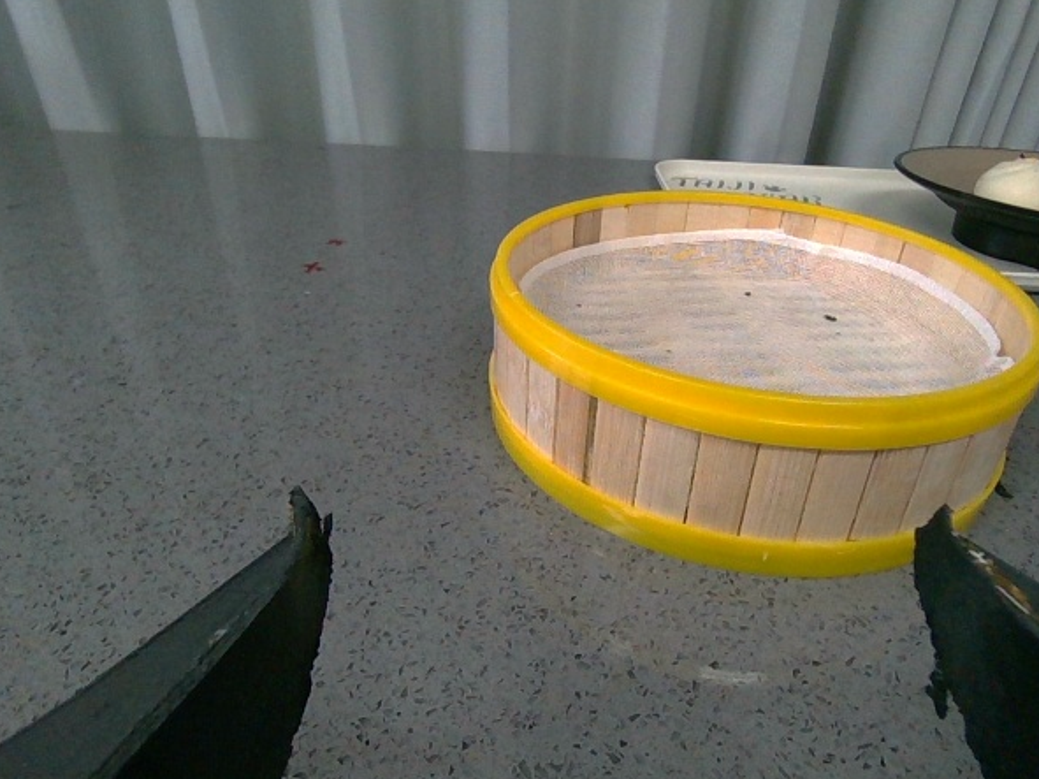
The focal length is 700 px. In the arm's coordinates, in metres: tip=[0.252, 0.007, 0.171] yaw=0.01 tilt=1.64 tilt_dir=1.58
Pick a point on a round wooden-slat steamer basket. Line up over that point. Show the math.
Round wooden-slat steamer basket: at (719, 473)
Going straight down, the gripper lands: below the image
Error right in the image ~ 0.044 m
Error up in the image ~ 0.102 m
Image right, in the arm's axes = (cos(yaw), sin(yaw)) = (cos(0.01), sin(0.01)) = (1.000, 0.010)
Image up, in the arm's axes = (-sin(yaw), cos(yaw)) = (-0.010, 1.000)
Move = error right * image right + error up * image up = 0.044 * (1.000, 0.010) + 0.102 * (-0.010, 1.000) = (0.043, 0.102) m
New position = tip + move = (0.252, 0.007) + (0.043, 0.102) = (0.295, 0.109) m
Distance to move = sqrt(0.043**2 + 0.102**2) = 0.111 m
Lined up already (within 0.02 m)? 0.111 >= 0.02, so no
